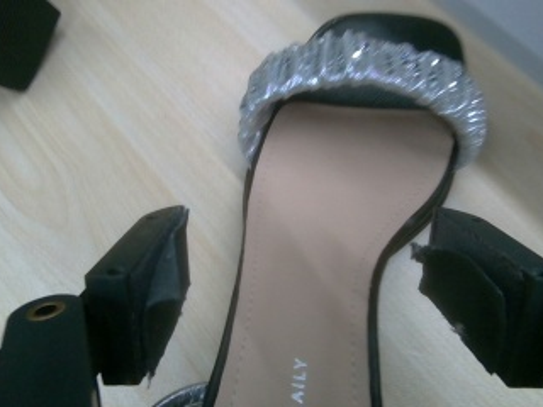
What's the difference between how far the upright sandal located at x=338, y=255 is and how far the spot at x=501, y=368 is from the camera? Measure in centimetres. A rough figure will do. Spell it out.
seven centimetres
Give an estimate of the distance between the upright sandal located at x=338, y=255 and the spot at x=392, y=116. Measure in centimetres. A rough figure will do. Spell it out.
seven centimetres
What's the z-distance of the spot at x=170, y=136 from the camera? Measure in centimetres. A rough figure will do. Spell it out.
eighteen centimetres
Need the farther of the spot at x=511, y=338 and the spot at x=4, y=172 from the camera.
the spot at x=4, y=172
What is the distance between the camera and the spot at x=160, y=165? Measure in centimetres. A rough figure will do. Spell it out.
seventeen centimetres
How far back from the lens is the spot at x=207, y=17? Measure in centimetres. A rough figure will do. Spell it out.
twenty centimetres
